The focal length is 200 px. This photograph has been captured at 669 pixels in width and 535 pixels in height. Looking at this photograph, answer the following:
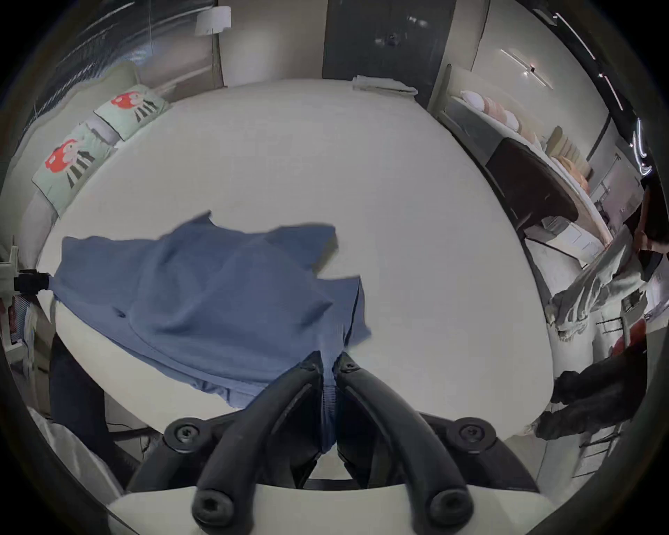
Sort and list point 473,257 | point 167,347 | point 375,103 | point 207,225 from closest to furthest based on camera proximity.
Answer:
point 167,347 < point 207,225 < point 473,257 < point 375,103

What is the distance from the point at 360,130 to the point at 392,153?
0.380 ft

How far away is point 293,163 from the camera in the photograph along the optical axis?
0.287 m

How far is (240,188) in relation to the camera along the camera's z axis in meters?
0.250

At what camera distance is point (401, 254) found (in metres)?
0.223

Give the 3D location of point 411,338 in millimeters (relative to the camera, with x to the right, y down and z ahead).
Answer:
(76, 69, 179)

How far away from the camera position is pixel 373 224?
238 millimetres

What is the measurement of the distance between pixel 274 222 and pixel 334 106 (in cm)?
52.1

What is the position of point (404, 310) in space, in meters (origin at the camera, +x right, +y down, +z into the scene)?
(0.071, 0.043, 0.192)

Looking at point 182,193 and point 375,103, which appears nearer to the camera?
point 182,193

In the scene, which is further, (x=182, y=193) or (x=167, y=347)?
(x=182, y=193)

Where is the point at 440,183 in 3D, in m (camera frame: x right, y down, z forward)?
(0.190, -0.153, 0.303)

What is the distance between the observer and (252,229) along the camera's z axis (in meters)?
0.208

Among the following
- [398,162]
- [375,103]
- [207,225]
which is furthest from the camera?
[375,103]

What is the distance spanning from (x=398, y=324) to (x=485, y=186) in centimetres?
39.6

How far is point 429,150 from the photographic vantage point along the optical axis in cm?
37.0

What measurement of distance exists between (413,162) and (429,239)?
0.193m

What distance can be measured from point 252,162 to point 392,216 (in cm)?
24.5

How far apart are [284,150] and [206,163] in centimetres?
15.0

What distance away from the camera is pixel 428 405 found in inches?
5.79

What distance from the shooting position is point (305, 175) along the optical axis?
272 mm

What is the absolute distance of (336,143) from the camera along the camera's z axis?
1.094 feet
